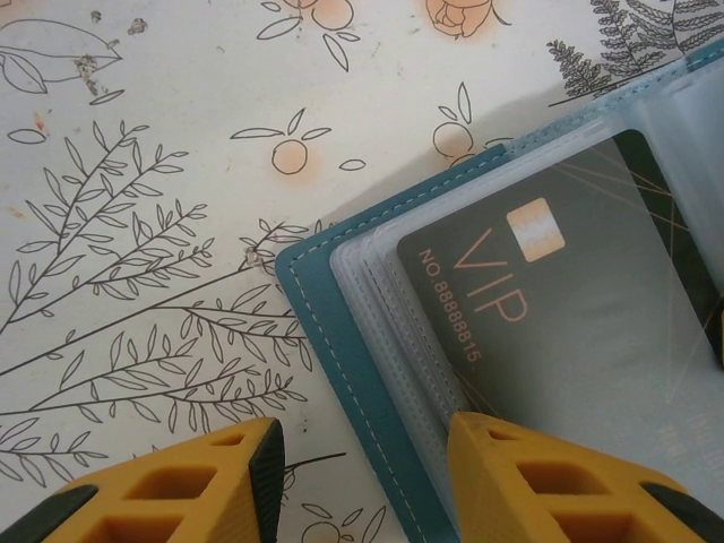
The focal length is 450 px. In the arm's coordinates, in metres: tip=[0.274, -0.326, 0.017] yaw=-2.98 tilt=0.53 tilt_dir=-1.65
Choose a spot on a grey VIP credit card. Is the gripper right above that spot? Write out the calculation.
Grey VIP credit card: at (569, 279)
Going straight down, the gripper lands at: (361, 427)
Error right in the picture ≈ 0.044 m
Error up in the picture ≈ 0.031 m
Picture right, in the arm's axes = (cos(yaw), sin(yaw)) = (cos(-2.98), sin(-2.98)) = (-0.987, -0.161)
Picture up, in the arm's axes = (-sin(yaw), cos(yaw)) = (0.161, -0.987)
Move = error right * picture right + error up * picture up = 0.044 * (-0.987, -0.161) + 0.031 * (0.161, -0.987) = (-0.038, -0.038) m
New position = tip + move = (0.274, -0.326) + (-0.038, -0.038) = (0.236, -0.364) m
Distance to move = sqrt((-0.038)^2 + (-0.038)^2) = 0.054 m
Lined up (within 0.02 m)? 0.054 >= 0.02, so no
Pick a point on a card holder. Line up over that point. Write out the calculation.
Card holder: at (345, 279)
Going straight down, the gripper lands at: (361, 427)
Error right in the picture ≈ -0.003 m
Error up in the picture ≈ 0.033 m
Picture right, in the arm's axes = (cos(yaw), sin(yaw)) = (cos(-2.98), sin(-2.98)) = (-0.987, -0.161)
Picture up, in the arm's axes = (-sin(yaw), cos(yaw)) = (0.161, -0.987)
Move = error right * picture right + error up * picture up = -0.003 * (-0.987, -0.161) + 0.033 * (0.161, -0.987) = (0.008, -0.032) m
New position = tip + move = (0.274, -0.326) + (0.008, -0.032) = (0.282, -0.358) m
Distance to move = sqrt(0.008^2 + (-0.032)^2) = 0.033 m
Lined up already (within 0.02 m)? 0.033 >= 0.02, so no
